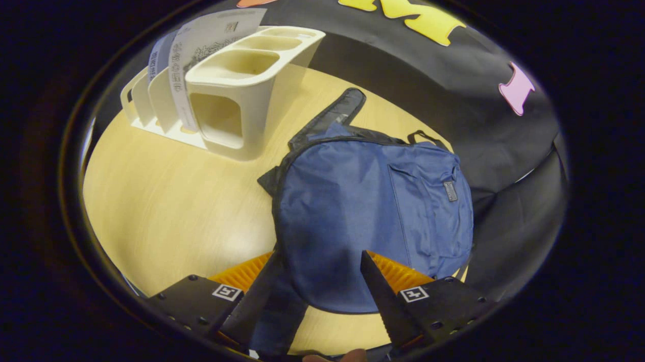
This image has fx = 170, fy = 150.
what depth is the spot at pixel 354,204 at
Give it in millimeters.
~202 mm
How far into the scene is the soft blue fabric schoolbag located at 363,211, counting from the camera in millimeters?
~200 mm
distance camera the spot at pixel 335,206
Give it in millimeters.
~192 mm
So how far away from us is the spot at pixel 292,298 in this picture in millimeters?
~131 mm
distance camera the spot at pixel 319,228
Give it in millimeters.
~175 mm
